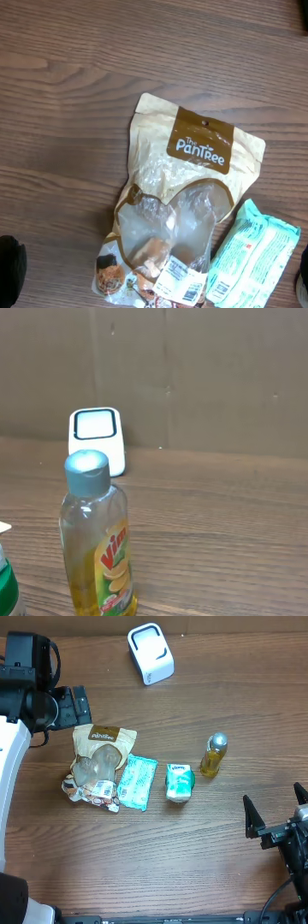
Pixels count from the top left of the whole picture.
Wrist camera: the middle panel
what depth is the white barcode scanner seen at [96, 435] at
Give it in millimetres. around 547 millimetres
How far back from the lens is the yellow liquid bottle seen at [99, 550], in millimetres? around 241 millimetres
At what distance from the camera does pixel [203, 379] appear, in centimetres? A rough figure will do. around 58 centimetres
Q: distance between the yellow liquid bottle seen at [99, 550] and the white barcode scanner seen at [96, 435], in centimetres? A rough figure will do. around 33 centimetres
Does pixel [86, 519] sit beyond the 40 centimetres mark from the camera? no
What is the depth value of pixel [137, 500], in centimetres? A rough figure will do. around 48 centimetres
